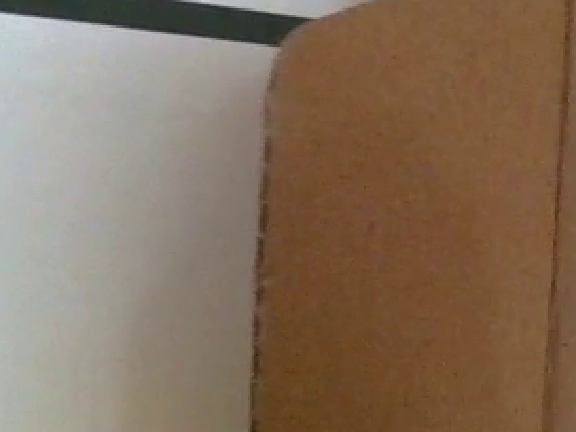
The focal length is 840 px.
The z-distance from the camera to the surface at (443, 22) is 103 mm.
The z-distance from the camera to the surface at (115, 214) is 97 mm.
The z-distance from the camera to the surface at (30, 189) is 95 mm.
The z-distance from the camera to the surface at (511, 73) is 106 mm.
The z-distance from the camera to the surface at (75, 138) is 96 mm.
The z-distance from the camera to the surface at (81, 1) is 97 mm.
